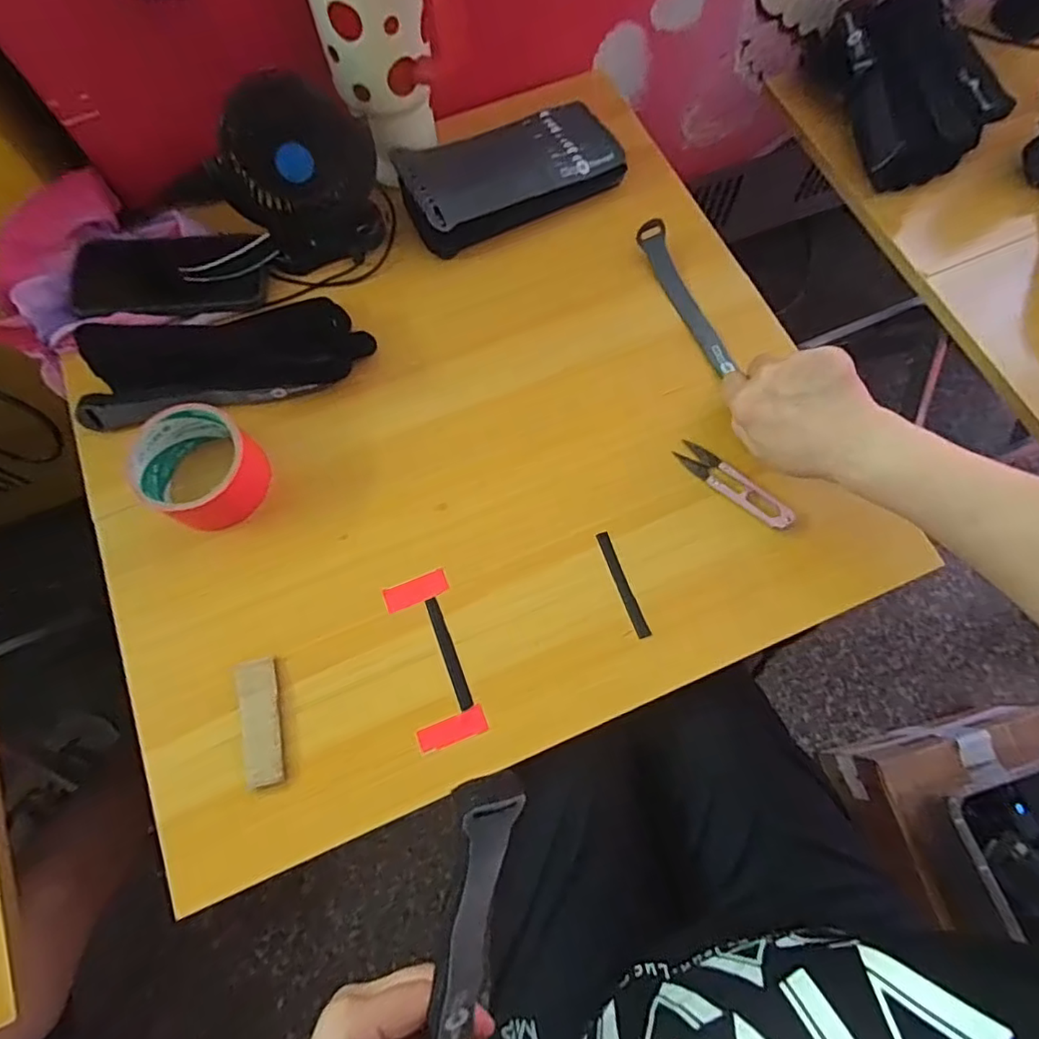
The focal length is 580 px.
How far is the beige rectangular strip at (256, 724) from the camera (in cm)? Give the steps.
Edge pixels: (254, 660), (269, 788)
Actual size ≈ 9.0 cm
Size in pixels = √((269 − 254)² + (788 − 660)²) = 129 px
Depth = focal length × actual size / size in pixels = 580 × 9.0 / 129 = 40.5 cm
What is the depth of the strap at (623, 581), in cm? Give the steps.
Edge pixels: (599, 533), (645, 638)
Actual size ≈ 8.7 cm
Size in pixels = √((645 − 599)² + (638 − 533)²) = 115 px
Depth = focal length × actual size / size in pixels = 580 × 8.7 / 115 = 43.9 cm
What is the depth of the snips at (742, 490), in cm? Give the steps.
Edge pixels: (682, 443), (795, 522)
Actual size ≈ 10.8 cm
Size in pixels = √((795 − 682)² + (522 − 443)²) = 138 px
Depth = focal length × actual size / size in pixels = 580 × 10.8 / 138 = 45.4 cm
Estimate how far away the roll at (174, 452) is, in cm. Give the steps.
Edge pixels: (128, 468), (272, 468)
Actual size ≈ 10.9 cm
Size in pixels = 272 − 128 = 144 px
Depth = focal length × actual size / size in pixels = 580 × 10.9 / 144 = 43.9 cm
